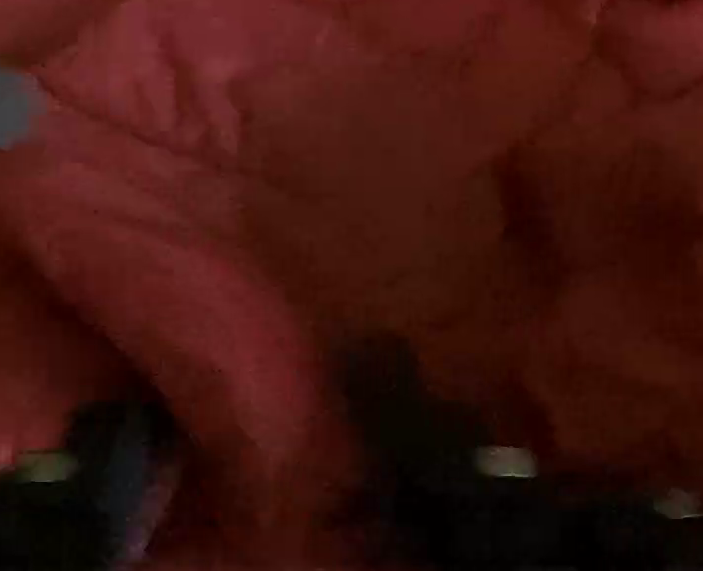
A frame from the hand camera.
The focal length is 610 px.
Point (x=20, y=17) lies at roughly 213 millimeters from the camera.
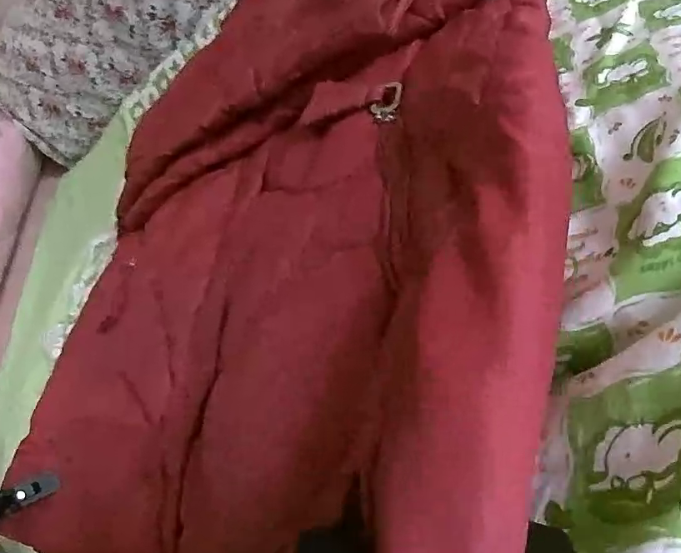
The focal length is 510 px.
Point (x=272, y=194) lies at roughly 327 millimeters from the camera.
